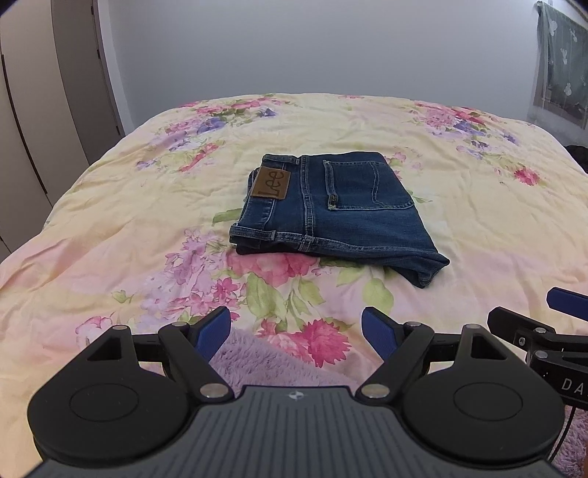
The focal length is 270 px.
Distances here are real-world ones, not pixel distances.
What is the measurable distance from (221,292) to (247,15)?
2135mm

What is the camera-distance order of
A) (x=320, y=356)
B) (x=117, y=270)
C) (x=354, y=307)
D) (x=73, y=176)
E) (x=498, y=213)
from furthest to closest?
1. (x=73, y=176)
2. (x=498, y=213)
3. (x=117, y=270)
4. (x=354, y=307)
5. (x=320, y=356)

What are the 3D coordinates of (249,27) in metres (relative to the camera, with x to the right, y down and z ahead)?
(-0.341, -1.635, 1.542)

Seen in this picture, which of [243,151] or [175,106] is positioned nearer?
[243,151]

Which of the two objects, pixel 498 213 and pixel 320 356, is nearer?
pixel 320 356

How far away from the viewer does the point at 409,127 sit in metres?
0.655

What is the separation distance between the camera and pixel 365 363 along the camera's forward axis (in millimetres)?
244

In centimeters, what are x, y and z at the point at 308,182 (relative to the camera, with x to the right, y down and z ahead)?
(2.1, -9.9, 42.0)

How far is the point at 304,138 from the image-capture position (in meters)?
0.603

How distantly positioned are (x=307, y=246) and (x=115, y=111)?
9.362 ft

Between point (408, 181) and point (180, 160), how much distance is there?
0.483 meters

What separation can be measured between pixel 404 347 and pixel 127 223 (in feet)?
1.485

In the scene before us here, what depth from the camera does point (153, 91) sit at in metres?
2.055

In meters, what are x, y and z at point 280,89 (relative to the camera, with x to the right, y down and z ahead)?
(-0.114, -1.207, 1.872)

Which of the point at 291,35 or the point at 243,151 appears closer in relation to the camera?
the point at 243,151

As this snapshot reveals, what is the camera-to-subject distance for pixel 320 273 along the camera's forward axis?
1.051 ft

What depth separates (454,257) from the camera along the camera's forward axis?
330 mm

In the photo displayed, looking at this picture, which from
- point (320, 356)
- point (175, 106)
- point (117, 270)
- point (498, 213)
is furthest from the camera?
point (175, 106)

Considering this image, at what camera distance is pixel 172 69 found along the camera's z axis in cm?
187.7

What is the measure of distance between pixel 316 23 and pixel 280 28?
269 mm

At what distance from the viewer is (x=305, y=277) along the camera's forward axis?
0.320 m

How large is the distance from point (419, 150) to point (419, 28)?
5.229 ft

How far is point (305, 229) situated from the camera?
0.318 metres
